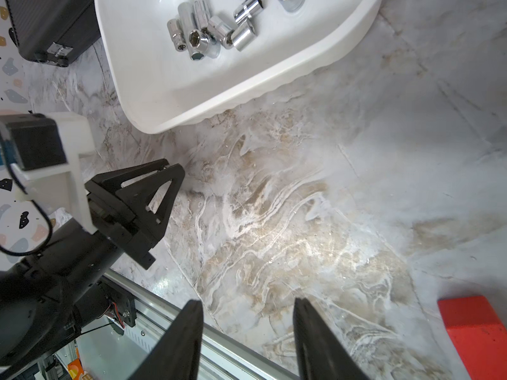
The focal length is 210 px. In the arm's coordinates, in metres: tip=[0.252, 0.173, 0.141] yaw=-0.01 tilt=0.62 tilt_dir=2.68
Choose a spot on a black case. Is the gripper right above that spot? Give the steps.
Black case: pixel (55, 30)
Spot straight below the gripper: (323, 222)
Gap right in the picture ≈ -0.349 m
Gap up in the picture ≈ 0.203 m
Picture right, in the arm's axes = (cos(yaw), sin(yaw)) = (cos(-0.01), sin(-0.01)) = (1.000, -0.010)
Picture up, in the arm's axes = (-sin(yaw), cos(yaw)) = (0.010, 1.000)
Move = gap right × picture right + gap up × picture up = -0.349 × (1.000, -0.010) + 0.203 × (0.010, 1.000) = (-0.347, 0.206) m
Goal = tip + move = (0.252, 0.173) + (-0.347, 0.206) = (-0.095, 0.379) m
Length of the move = √((-0.347)² + 0.206²) = 0.404 m
Lined up (within 0.02 m)? 0.404 ≥ 0.02, so no
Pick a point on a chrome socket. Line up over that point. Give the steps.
Chrome socket: pixel (174, 27)
Spot straight below the gripper: (323, 222)
Gap right in the picture ≈ -0.168 m
Gap up in the picture ≈ 0.182 m
Picture right, in the arm's axes = (cos(yaw), sin(yaw)) = (cos(-0.01), sin(-0.01)) = (1.000, -0.010)
Picture up, in the arm's axes = (-sin(yaw), cos(yaw)) = (0.010, 1.000)
Move = gap right × picture right + gap up × picture up = -0.168 × (1.000, -0.010) + 0.182 × (0.010, 1.000) = (-0.166, 0.184) m
Goal = tip + move = (0.252, 0.173) + (-0.166, 0.184) = (0.086, 0.357) m
Length of the move = √((-0.166)² + 0.184²) = 0.248 m
Lined up already (within 0.02 m)? 0.248 ≥ 0.02, so no
